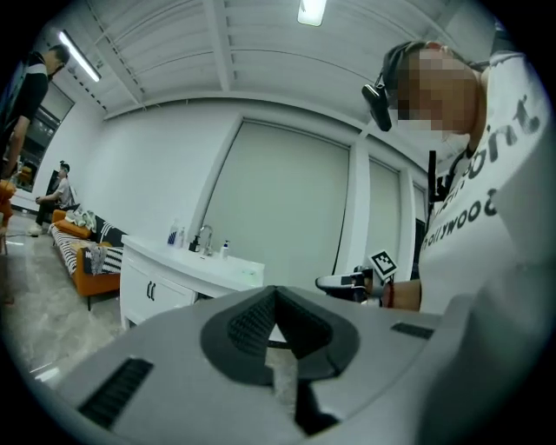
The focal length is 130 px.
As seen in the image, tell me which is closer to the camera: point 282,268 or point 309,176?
point 282,268

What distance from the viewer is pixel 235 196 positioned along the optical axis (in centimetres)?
136.7

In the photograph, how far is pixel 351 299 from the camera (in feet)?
0.81

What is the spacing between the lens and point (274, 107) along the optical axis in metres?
1.39

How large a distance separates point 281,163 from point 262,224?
75.0 cm

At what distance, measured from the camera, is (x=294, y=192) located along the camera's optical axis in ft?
4.71

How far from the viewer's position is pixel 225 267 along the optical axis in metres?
0.86

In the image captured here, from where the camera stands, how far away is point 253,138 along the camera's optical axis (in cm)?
149.0

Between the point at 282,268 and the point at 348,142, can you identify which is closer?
the point at 282,268

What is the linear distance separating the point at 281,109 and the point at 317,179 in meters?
1.04

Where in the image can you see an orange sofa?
[78, 253]

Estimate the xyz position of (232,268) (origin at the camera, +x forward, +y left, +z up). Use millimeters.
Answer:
(880, 329, -320)

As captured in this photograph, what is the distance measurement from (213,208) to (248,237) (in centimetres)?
50.2

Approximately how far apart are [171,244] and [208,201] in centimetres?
58.7

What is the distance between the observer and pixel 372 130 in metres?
1.28

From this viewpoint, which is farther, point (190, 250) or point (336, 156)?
point (336, 156)

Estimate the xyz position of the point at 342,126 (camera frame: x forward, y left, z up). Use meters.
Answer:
(1.426, -0.863, 1.307)

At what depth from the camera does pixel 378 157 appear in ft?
5.07
